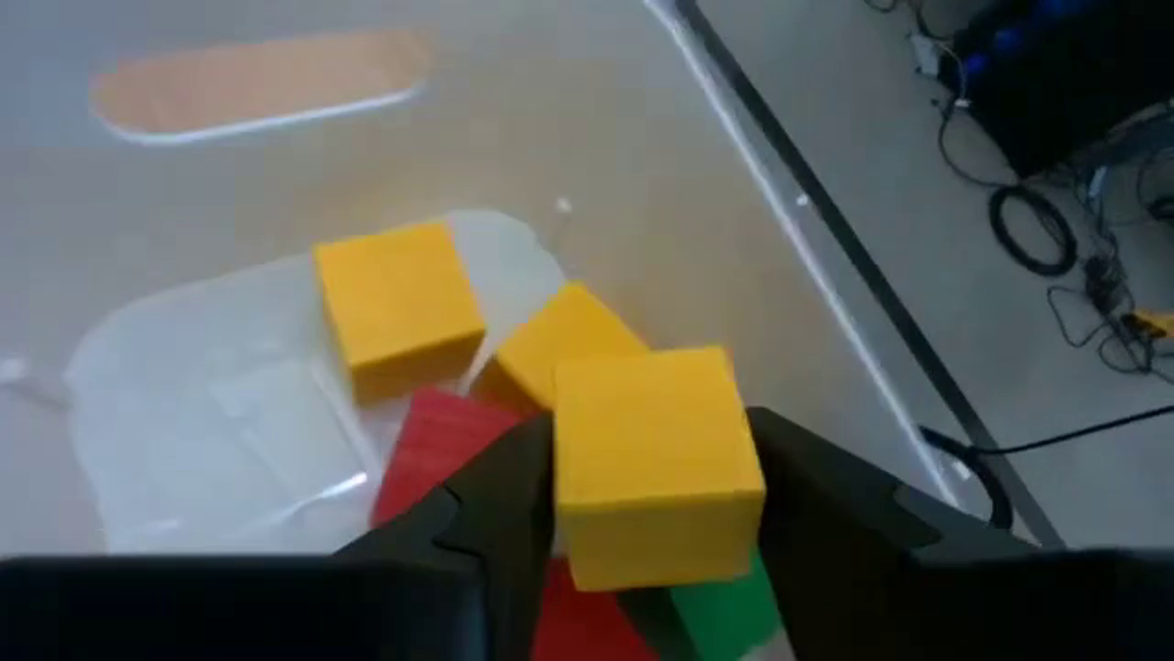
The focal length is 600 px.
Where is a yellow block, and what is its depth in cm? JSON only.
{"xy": [657, 474], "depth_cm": 8.5}
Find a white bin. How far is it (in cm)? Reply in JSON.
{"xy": [564, 127], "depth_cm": 14.1}
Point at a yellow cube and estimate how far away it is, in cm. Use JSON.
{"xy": [576, 329], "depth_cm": 14.0}
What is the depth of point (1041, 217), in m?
1.801
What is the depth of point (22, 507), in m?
0.122
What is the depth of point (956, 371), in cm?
145.2
